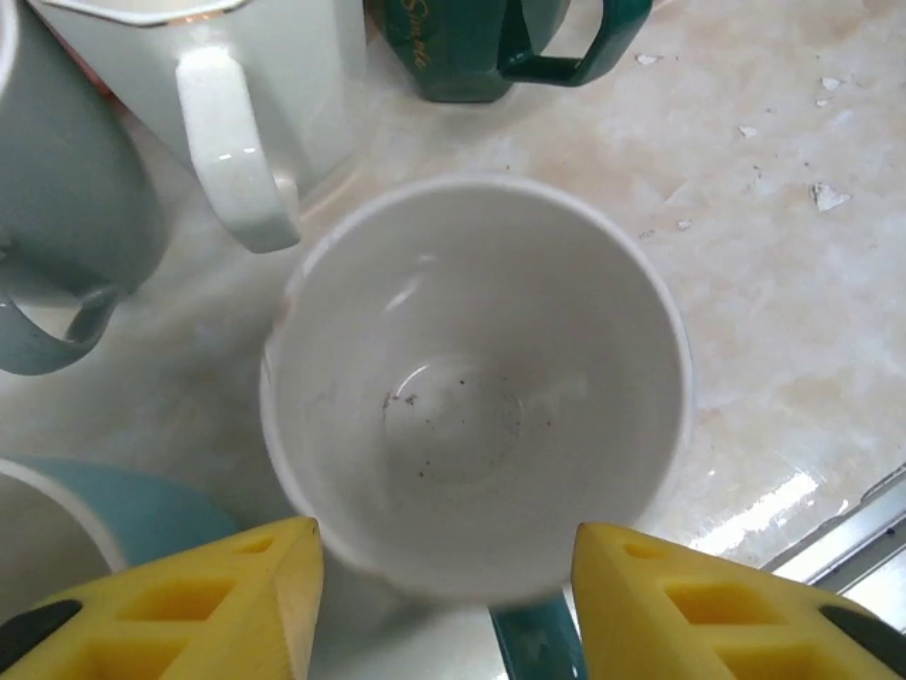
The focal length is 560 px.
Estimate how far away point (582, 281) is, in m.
0.127
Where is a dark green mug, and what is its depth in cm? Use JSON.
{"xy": [463, 50], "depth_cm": 19.4}
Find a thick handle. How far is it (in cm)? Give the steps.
Pixel: (256, 206)
Opposite edges: (194, 169), (259, 140)
Size in the image = sqrt((259 - 194)^2 + (169 - 140)^2) = 71 px
Actual size: about 1.5 cm
Distance from the camera = focal length * actual size / size in the image = 560 * 1.5 / 71 = 11.8 cm
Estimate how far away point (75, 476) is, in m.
0.103
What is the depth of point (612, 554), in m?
0.077
